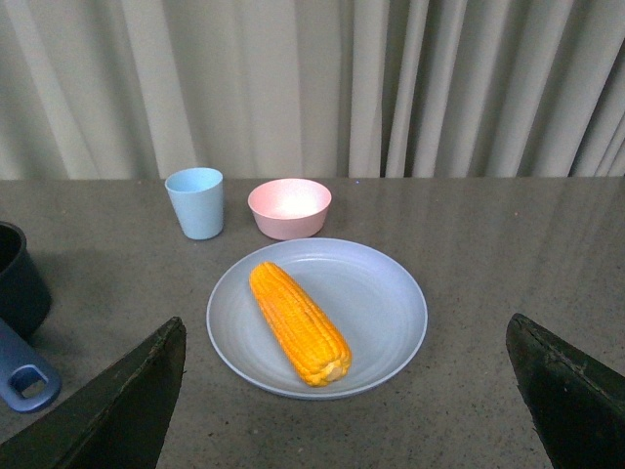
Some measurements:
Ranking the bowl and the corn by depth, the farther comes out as the bowl.
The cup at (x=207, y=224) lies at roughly 542 millimetres from the camera.
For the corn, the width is 48 millimetres.
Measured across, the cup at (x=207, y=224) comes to 66 millimetres.
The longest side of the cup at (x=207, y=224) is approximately 105 millimetres.
